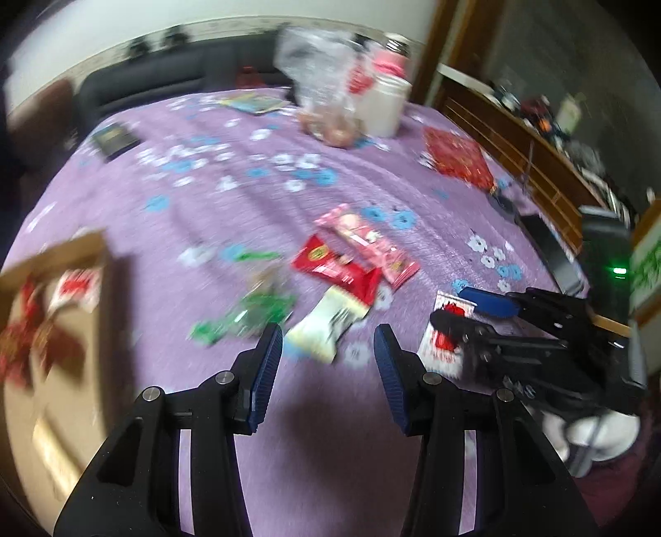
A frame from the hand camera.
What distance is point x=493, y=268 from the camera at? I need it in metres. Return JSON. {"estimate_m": 0.247}
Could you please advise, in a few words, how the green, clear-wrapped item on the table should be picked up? Gently, by pinching its middle.
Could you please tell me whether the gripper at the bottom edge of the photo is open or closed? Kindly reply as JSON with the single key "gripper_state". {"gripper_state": "open"}
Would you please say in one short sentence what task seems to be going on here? Robot grippers seem to be sorting wrapped snacks between the table and a cardboard box.
